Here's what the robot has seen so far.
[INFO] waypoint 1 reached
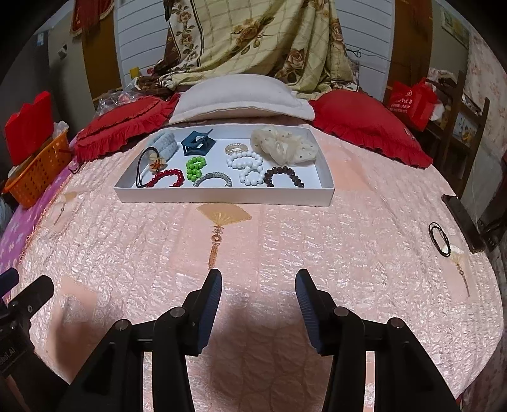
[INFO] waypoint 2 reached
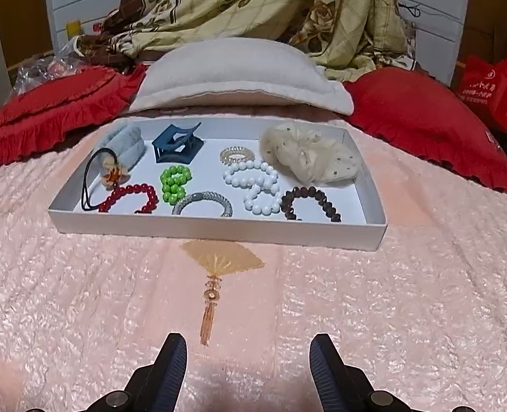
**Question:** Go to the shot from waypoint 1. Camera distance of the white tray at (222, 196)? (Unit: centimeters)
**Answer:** 26.3 centimetres.

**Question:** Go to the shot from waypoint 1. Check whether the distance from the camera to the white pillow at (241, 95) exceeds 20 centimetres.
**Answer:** Yes.

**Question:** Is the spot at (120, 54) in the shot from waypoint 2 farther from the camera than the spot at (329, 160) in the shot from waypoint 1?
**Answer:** Yes.

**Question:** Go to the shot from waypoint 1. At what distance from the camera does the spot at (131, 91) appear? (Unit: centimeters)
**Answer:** 65.7 centimetres.

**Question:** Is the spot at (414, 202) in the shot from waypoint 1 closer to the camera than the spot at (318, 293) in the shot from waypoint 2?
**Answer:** No.

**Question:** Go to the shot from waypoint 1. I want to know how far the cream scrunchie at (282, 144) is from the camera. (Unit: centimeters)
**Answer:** 31.2 centimetres.

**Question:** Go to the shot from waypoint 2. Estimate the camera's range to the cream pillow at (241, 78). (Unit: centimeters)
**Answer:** 46.7 centimetres.

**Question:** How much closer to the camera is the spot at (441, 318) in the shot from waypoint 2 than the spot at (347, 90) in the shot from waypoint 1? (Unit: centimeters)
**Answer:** 28.2 centimetres.

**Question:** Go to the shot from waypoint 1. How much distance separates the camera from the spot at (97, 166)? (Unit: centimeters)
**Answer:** 36.1 centimetres.

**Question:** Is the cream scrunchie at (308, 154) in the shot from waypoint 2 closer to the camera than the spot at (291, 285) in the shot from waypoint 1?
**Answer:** No.

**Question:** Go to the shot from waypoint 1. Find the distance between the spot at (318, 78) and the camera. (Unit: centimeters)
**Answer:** 77.4 centimetres.

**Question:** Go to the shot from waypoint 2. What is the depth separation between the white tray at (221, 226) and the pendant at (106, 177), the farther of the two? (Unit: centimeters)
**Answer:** 5.9 centimetres.

